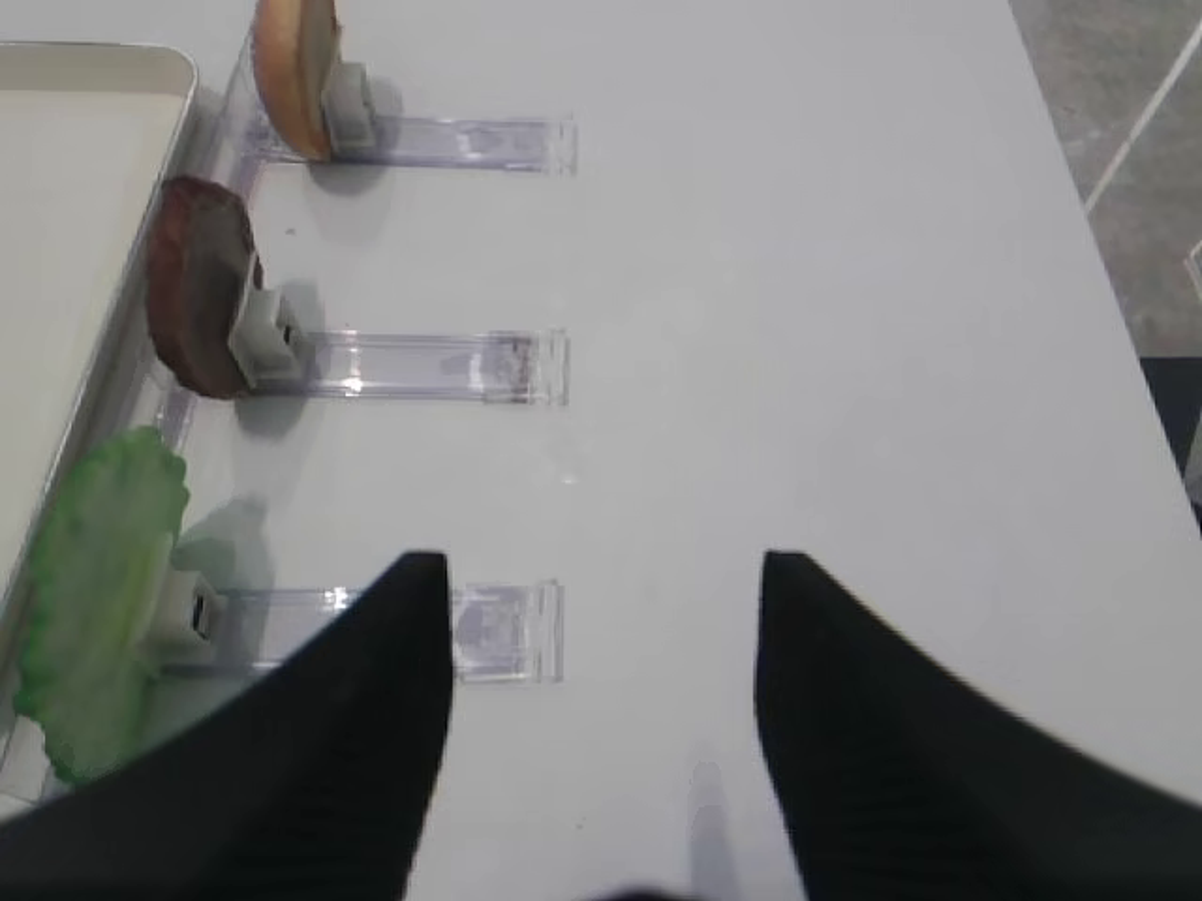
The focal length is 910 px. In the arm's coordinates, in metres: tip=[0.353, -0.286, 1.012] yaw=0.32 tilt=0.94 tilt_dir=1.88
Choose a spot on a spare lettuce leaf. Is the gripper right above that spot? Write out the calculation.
Spare lettuce leaf: pixel (98, 590)
Going straight down, the gripper lands at: (589, 848)
Error right in the image ≈ -0.152 m
Error up in the image ≈ 0.064 m
Image right, in the arm's axes = (cos(yaw), sin(yaw)) = (cos(0.32), sin(0.32)) = (0.949, 0.315)
Image up, in the arm's axes = (-sin(yaw), cos(yaw)) = (-0.315, 0.949)
Move = error right · image right + error up · image up = -0.152 · (0.949, 0.315) + 0.064 · (-0.315, 0.949) = (-0.164, 0.013) m
Goal = tip + move = (0.353, -0.286) + (-0.164, 0.013) = (0.189, -0.273) m
Distance to move = √((-0.164)² + 0.013²) = 0.165 m
Lined up (within 0.02 m)? 0.165 ≥ 0.02, so no
